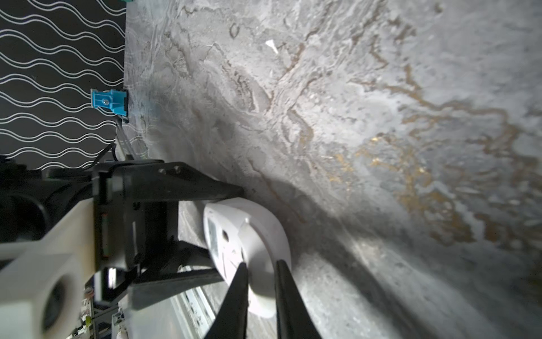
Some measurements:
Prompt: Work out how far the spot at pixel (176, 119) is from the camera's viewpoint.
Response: 25.5 centimeters

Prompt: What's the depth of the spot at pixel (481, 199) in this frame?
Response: 6.8 centimeters

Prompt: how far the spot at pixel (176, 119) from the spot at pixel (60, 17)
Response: 47.2 centimeters

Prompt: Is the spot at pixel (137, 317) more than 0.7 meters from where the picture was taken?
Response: Nope

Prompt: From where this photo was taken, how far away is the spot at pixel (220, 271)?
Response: 14.1 centimeters

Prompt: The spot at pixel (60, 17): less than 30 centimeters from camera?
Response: Nope

